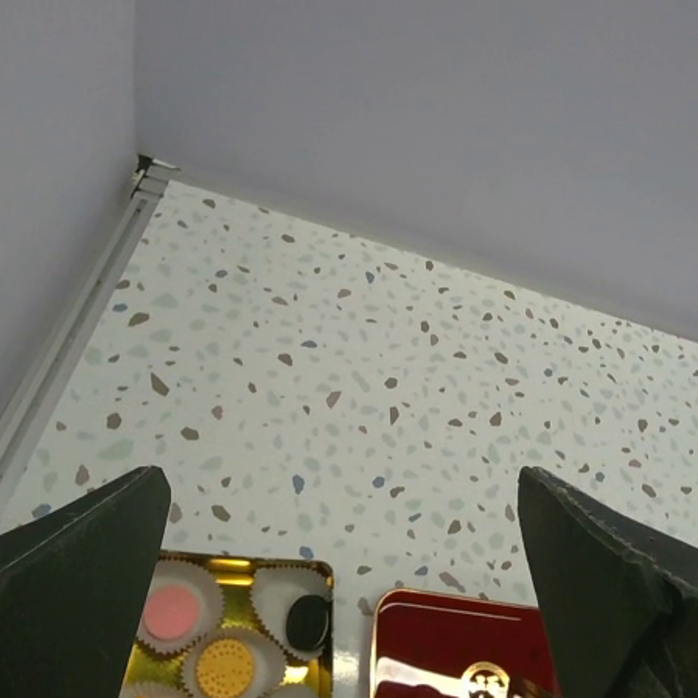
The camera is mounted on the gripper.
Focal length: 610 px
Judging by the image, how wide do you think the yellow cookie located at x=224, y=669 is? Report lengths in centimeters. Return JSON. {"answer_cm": 4.6}
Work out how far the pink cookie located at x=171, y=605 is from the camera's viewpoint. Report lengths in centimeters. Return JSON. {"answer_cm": 51.7}
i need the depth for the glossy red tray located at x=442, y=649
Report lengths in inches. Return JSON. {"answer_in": 22.7}
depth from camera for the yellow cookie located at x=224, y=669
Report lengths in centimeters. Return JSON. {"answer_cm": 49.6}
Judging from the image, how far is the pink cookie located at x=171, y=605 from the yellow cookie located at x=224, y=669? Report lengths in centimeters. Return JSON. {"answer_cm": 7.0}
